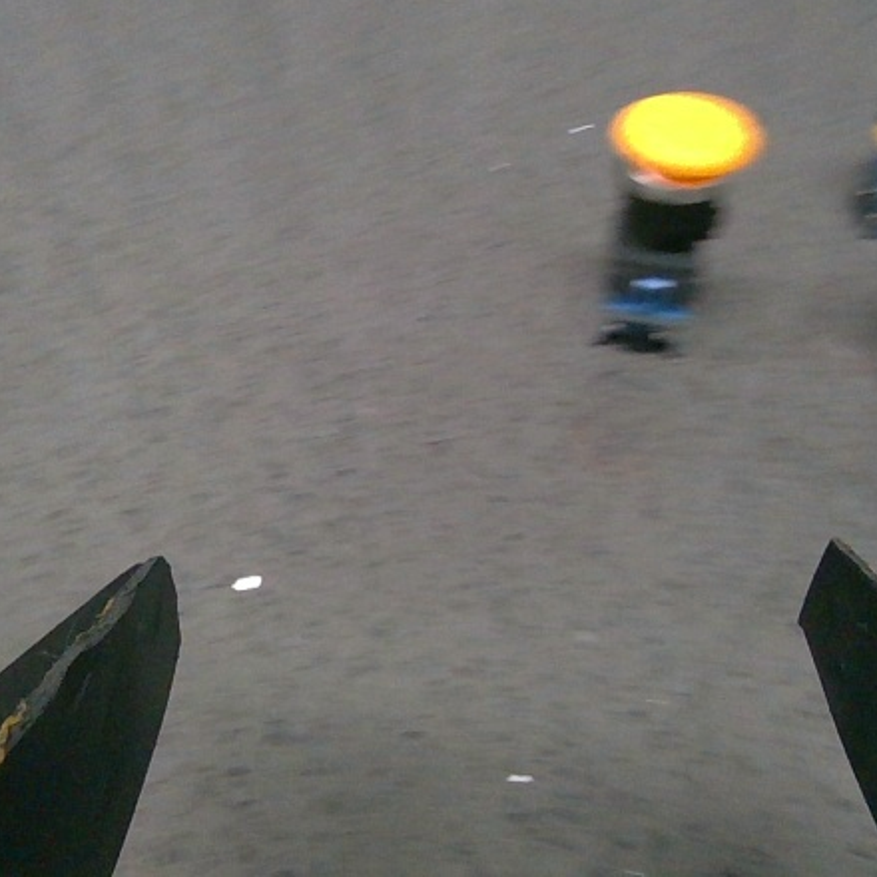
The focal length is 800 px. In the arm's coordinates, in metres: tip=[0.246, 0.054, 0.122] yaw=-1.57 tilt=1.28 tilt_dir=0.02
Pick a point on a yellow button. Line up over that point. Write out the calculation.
Yellow button: pixel (692, 138)
Going straight down, the gripper lands at: (464, 816)
Gap right in the image ≈ 0.075 m
Gap up in the image ≈ 0.169 m
Image right, in the arm's axes = (cos(yaw), sin(yaw)) = (cos(-1.57), sin(-1.57)) = (0.001, -1.000)
Image up, in the arm's axes = (-sin(yaw), cos(yaw)) = (1.000, 0.001)
Move = gap right × image right + gap up × image up = 0.075 × (0.001, -1.000) + 0.169 × (1.000, 0.001) = (0.169, -0.075) m
Goal = tip + move = (0.246, 0.054) + (0.169, -0.075) = (0.415, -0.021) m
Distance to move = √(0.169² + (-0.075)²) = 0.185 m
Lined up already (within 0.02 m)? 0.185 ≥ 0.02, so no
